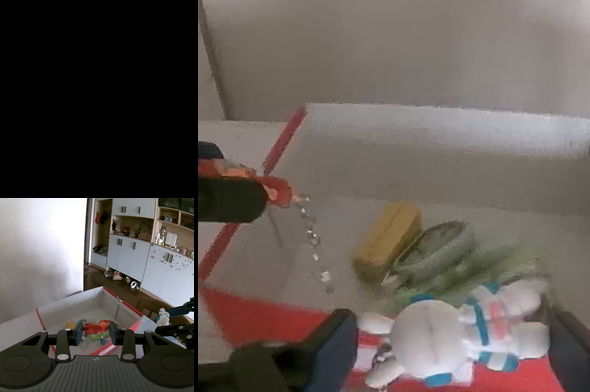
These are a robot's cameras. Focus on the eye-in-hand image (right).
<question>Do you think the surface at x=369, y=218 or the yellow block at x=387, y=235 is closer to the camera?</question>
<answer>yellow block at x=387, y=235</answer>
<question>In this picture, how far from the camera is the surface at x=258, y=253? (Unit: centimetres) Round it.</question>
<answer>38</answer>
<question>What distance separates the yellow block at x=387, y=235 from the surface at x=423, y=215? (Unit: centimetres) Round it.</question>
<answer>7</answer>
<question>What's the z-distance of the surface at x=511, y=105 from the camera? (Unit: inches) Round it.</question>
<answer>49</answer>
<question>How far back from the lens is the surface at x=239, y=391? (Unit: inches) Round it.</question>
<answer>3</answer>
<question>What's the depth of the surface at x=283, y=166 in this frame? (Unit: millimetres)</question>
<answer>414</answer>
